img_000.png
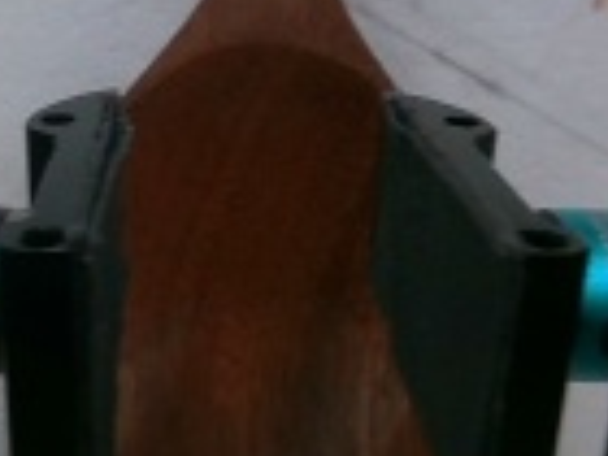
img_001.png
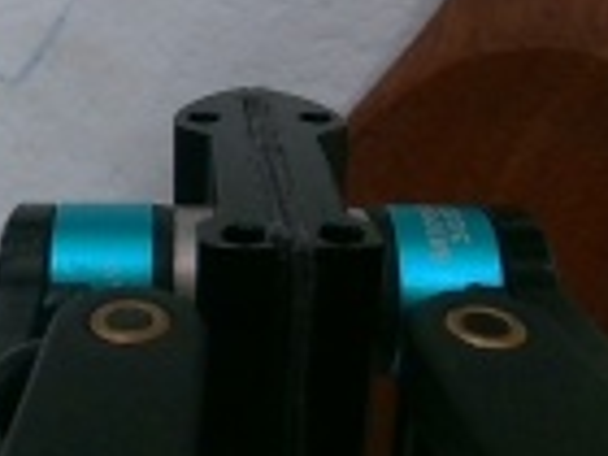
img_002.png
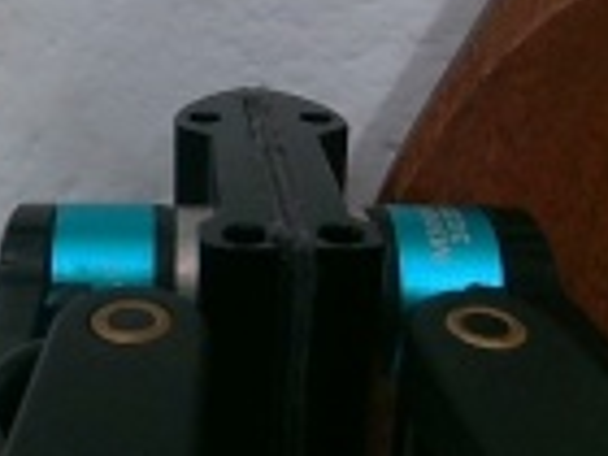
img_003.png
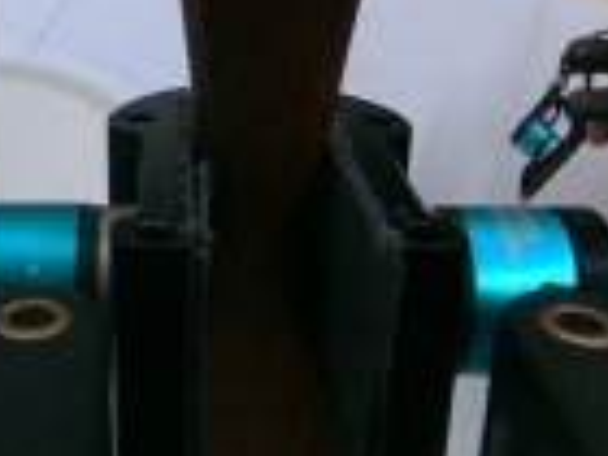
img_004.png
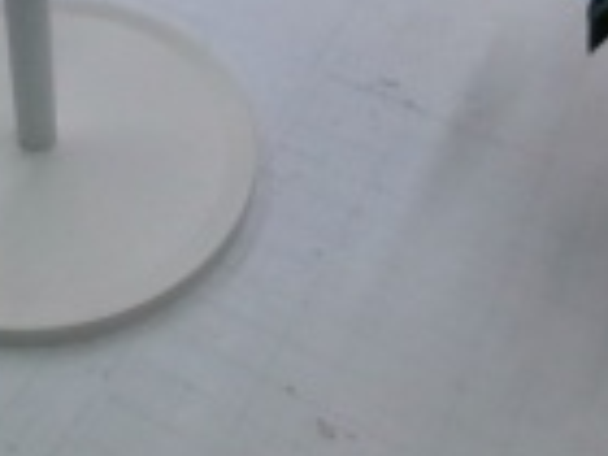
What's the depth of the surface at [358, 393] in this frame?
roughly 394 mm
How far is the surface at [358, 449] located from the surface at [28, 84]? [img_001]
roughly 86 mm
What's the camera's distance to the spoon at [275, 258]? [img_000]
roughly 139 mm
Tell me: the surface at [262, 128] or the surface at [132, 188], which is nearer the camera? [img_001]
the surface at [262, 128]
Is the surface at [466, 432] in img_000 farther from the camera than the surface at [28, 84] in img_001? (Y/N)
N
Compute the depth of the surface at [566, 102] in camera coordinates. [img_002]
roughly 88 mm
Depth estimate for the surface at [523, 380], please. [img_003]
roughly 75 mm
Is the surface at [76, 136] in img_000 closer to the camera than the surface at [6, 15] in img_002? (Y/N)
Y
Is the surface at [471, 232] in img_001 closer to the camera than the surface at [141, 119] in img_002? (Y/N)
Y
